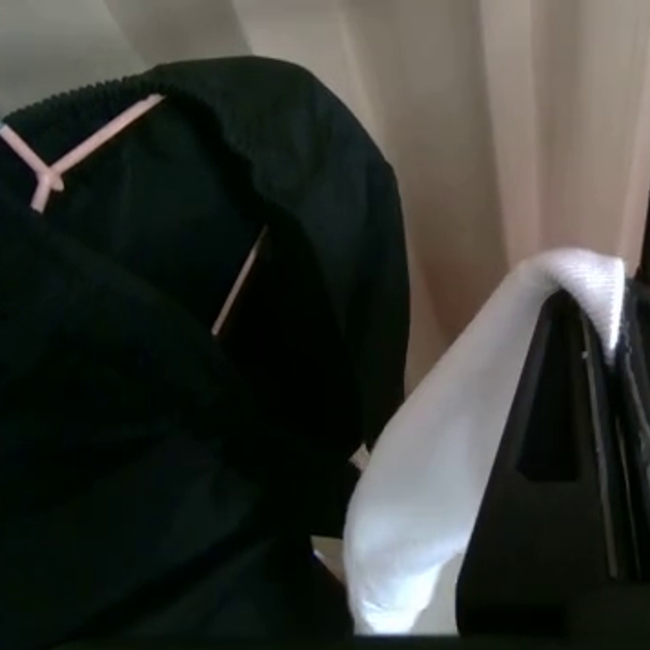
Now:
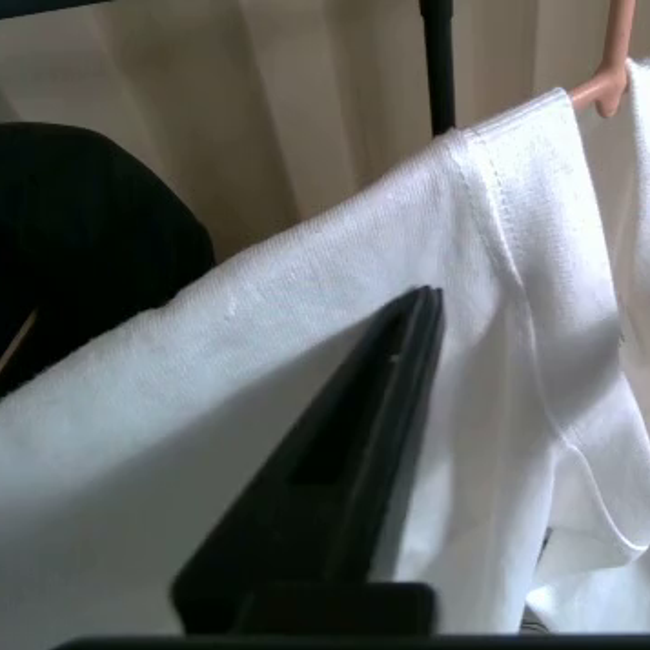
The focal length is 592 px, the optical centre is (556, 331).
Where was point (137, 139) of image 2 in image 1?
[343, 89]
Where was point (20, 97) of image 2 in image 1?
[252, 47]
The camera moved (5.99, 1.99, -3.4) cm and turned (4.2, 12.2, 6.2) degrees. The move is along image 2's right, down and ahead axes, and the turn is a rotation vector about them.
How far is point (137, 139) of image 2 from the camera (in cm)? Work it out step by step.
In image 1: (343, 89)
Lens distortion: too large to triangulate
Estimated depth ≈ 59.6 cm
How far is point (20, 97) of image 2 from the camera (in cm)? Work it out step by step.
In image 1: (252, 47)
Lens distortion: too large to triangulate
Estimated depth ≈ 52.2 cm
